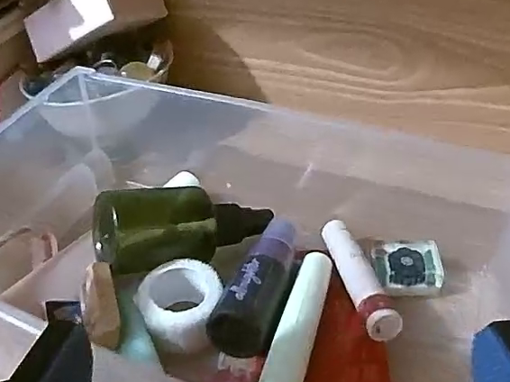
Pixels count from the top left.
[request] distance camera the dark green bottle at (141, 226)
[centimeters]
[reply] About 24.9 cm
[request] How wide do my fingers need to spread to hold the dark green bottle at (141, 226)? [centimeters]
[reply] About 3.4 cm
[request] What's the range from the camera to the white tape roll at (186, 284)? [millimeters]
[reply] About 248 mm
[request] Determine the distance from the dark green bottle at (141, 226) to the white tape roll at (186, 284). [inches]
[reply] About 1.3 in
